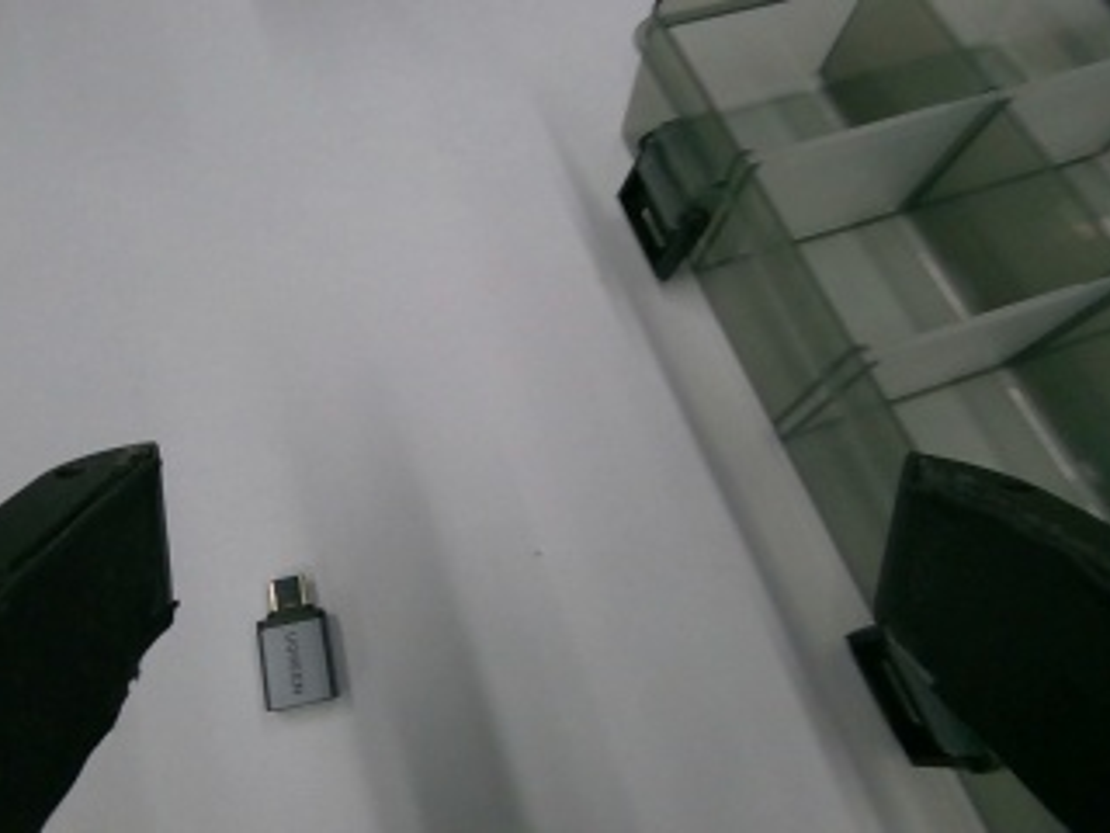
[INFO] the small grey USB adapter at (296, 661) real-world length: 1 inch.
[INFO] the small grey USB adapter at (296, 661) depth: 6 inches.
